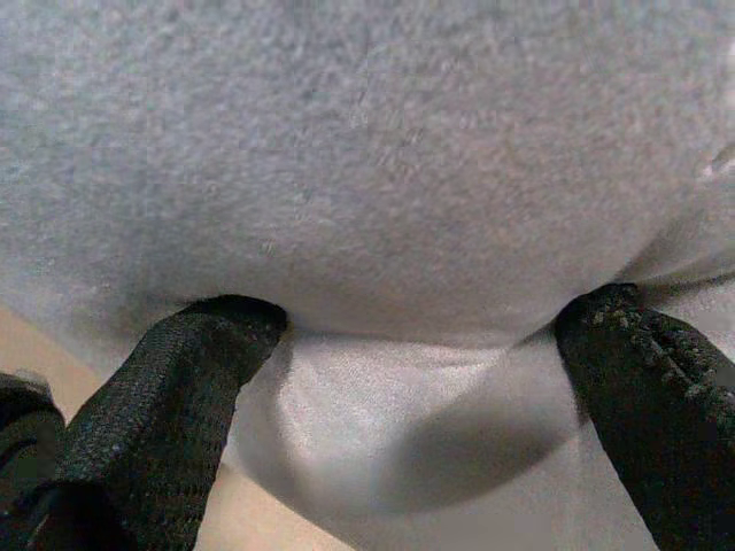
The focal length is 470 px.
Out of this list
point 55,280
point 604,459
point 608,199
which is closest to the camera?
point 608,199

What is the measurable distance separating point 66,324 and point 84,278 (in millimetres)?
28

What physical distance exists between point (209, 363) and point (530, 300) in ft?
0.17

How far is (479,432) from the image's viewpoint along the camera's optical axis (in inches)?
4.10

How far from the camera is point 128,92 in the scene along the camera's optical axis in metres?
0.05

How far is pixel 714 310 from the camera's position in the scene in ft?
0.28

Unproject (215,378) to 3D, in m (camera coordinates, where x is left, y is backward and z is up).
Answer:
(0.023, -0.072, -0.016)

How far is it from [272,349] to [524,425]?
0.06 meters

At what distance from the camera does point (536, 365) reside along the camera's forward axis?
0.10 m

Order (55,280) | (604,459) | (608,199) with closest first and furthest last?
1. (608,199)
2. (55,280)
3. (604,459)

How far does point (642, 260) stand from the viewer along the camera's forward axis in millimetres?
73

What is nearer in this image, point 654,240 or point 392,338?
point 654,240

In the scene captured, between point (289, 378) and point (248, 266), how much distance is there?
0.05 meters

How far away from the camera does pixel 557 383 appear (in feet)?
0.32

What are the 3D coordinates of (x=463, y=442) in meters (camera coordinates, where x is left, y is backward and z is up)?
(-0.022, -0.106, -0.038)

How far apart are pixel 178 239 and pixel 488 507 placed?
0.312 feet

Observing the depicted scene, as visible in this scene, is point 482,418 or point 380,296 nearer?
point 380,296

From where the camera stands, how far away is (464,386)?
0.10m

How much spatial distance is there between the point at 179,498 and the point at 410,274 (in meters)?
0.04

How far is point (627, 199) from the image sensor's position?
0.06m

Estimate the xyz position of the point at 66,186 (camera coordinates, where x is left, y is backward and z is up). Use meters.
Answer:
(0.037, -0.058, 0.011)

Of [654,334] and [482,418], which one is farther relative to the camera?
[482,418]

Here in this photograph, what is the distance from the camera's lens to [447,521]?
0.385 feet
